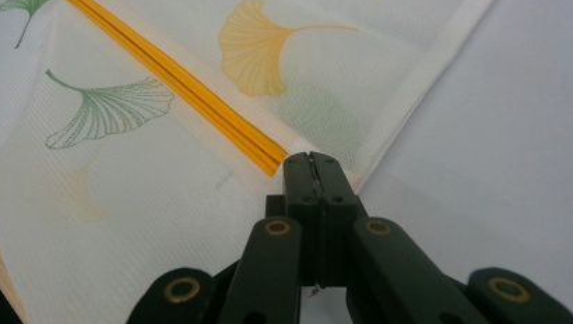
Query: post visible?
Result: nope
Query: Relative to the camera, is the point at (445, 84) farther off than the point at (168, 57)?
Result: nope
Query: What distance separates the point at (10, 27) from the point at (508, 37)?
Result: 271 mm
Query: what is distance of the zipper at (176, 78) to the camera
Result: 142 mm
